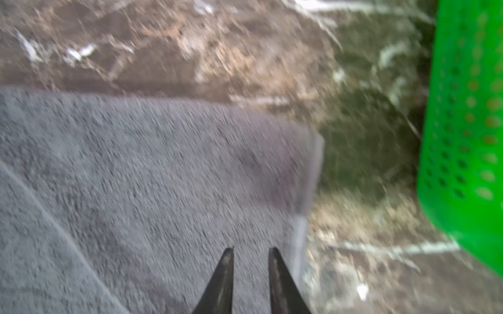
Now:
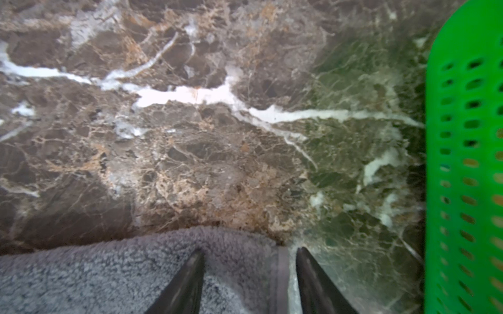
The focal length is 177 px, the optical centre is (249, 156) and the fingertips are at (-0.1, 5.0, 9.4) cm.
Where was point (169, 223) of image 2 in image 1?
[222, 83]
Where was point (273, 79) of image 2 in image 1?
out of view
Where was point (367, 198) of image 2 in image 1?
[380, 80]
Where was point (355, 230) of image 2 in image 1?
[367, 106]
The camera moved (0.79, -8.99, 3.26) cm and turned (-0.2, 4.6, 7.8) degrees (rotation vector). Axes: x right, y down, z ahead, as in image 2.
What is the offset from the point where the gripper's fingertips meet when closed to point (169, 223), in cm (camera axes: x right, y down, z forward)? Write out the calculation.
Match in image 1: (222, 83)
Lens distortion: small
Corrected for the turn = (222, 83) rotated by (0.2, -4.6, -7.8) degrees = (197, 86)
Disparity in y = 86 - 223 = -137 px
Pixels from centre = 86 - 156 = -70 px
Depth = (focal length × move down - pixels from centre × move ahead) / disparity = (177 × (-8.99) - (-70) × 3.26) / (-137) = (-1591.23 - (-228.2)) / (-137) = -1363.03 / (-137) = 9.9 cm
Right of the camera ≈ -4.5 cm
Down from the camera ≈ 3.5 cm
From the fingertips = (right, down, depth) - fingertips = (-4.5, 3.5, 9.9) - (-0.1, 5.0, 9.4) = (-4.4, -1.5, 0.5) cm
Would closing now pinch that exact spot? maybe
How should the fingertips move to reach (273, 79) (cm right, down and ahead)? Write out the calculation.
Match in image 1: out of view, so can't triangulate
Depth ≈ 10.0 cm
Right of the camera ≈ 1.3 cm
Down from the camera ≈ -4.1 cm
From the fingertips = (right, down, depth) - fingertips = (1.3, -4.1, 10.0) - (-0.1, 5.0, 9.4) = (1.4, -9.1, 0.6) cm
Would closing now pinch that exact spot? no
